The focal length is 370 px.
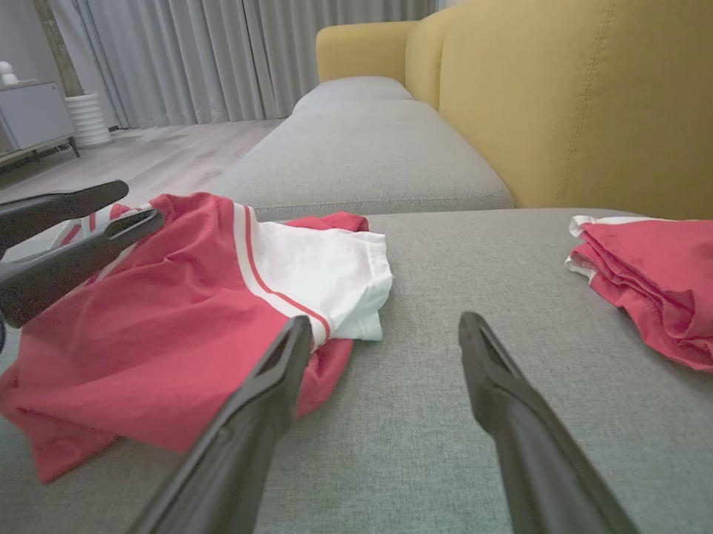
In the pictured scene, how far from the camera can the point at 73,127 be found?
2654 millimetres

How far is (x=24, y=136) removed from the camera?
2.250 meters

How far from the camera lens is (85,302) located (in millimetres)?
205

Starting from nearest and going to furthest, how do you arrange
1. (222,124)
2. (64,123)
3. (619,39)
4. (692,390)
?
1. (692,390)
2. (619,39)
3. (64,123)
4. (222,124)

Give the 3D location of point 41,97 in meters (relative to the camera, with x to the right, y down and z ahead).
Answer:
(-1.947, -1.049, 2.379)

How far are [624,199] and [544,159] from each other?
0.435 ft

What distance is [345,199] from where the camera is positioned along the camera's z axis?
59.1 cm

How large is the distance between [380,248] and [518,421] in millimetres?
236

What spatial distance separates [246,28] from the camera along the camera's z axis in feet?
10.459

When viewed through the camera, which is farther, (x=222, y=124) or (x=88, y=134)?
(x=222, y=124)

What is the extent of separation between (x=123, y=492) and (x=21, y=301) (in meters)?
0.095

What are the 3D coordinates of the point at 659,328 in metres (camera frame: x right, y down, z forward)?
(0.186, 0.037, 0.207)

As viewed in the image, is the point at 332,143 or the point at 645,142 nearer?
the point at 645,142

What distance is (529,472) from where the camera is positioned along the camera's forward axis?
59mm

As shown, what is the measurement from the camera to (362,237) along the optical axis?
302 mm

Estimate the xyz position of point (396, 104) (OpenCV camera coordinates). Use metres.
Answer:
(0.138, -0.545, 1.260)

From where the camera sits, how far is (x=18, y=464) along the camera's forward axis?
176 mm

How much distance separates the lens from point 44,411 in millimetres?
161

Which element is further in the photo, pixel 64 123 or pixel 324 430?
pixel 64 123

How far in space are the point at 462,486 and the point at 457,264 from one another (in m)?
0.186

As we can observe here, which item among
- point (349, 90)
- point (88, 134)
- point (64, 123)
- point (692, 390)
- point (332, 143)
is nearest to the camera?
point (692, 390)

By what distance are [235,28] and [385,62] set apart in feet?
4.972

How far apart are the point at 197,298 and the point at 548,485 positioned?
208 mm
